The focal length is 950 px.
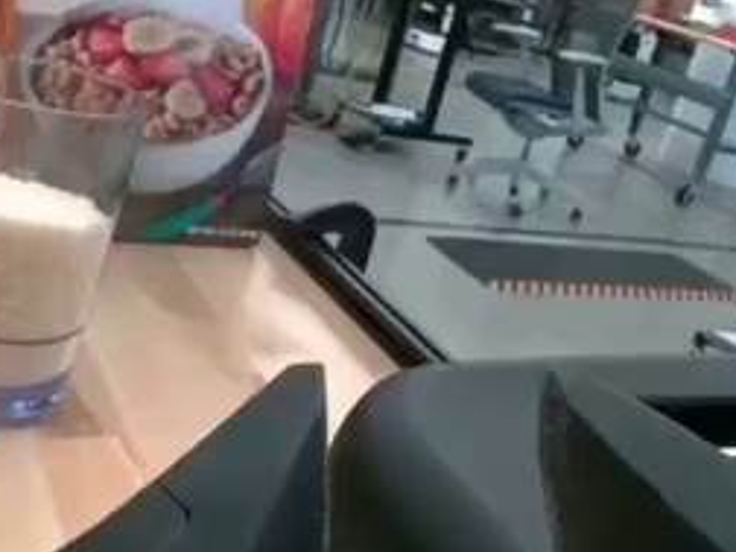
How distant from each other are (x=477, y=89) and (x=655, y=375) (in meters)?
4.815

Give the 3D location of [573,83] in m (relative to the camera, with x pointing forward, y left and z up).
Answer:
(4.625, -1.008, 0.950)

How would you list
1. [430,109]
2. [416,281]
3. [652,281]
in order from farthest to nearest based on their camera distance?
[430,109]
[652,281]
[416,281]

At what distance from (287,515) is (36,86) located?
373mm

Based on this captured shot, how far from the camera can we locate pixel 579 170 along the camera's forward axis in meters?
5.724

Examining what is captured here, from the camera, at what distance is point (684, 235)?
5239mm

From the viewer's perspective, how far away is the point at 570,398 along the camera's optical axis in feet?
0.311

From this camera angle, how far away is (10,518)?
35.3cm

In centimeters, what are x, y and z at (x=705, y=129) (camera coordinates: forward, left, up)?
(540.7, -192.7, 83.9)

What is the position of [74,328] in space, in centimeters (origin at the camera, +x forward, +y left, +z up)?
(40.7, 12.8, -2.3)

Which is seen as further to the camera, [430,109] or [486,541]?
[430,109]

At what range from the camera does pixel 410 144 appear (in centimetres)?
553.0

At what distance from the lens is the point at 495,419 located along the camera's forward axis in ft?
0.567

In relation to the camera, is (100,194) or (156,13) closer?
(100,194)

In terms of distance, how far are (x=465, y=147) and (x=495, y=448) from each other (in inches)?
214.41

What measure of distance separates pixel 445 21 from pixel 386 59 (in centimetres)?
39.8

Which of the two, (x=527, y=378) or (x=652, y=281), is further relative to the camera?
(x=652, y=281)

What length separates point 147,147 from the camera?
61.0 cm

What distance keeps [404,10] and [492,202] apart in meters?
1.246

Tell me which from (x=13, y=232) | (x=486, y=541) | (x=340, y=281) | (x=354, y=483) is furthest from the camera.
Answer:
(x=340, y=281)

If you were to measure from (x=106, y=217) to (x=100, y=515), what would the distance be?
0.121 m

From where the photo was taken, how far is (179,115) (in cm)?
61.1

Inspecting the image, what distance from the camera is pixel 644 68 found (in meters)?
5.410
